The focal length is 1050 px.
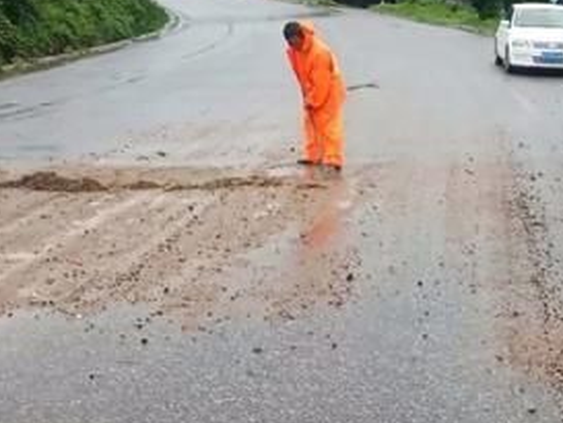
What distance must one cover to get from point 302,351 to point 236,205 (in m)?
3.19

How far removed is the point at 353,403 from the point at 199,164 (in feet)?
19.1

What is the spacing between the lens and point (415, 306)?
5.59 meters

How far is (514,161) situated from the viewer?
10.2 m

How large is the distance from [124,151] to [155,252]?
165 inches

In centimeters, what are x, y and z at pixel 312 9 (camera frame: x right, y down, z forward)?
(208, -1348, 7000)

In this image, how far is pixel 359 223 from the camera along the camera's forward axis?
24.4 feet

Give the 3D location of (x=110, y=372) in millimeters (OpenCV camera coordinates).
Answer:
(-746, 707, 4710)

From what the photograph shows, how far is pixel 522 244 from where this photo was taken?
22.7 feet

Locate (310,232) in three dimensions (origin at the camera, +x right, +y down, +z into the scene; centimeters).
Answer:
(20, 14, 717)

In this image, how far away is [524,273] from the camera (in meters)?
6.21

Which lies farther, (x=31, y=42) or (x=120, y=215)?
(x=31, y=42)

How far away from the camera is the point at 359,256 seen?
657cm

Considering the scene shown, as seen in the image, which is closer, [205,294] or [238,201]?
[205,294]

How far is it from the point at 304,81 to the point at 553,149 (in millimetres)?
3002

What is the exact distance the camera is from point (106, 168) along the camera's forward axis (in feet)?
31.8

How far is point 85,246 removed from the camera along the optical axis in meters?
6.81

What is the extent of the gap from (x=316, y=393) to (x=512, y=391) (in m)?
0.84

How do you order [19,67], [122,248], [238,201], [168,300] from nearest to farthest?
[168,300] → [122,248] → [238,201] → [19,67]

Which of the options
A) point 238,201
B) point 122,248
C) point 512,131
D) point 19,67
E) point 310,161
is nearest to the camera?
point 122,248

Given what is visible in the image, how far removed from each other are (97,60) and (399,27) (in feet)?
77.7

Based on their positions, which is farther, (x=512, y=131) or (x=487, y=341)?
(x=512, y=131)

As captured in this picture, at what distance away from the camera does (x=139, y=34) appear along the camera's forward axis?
36.1 m
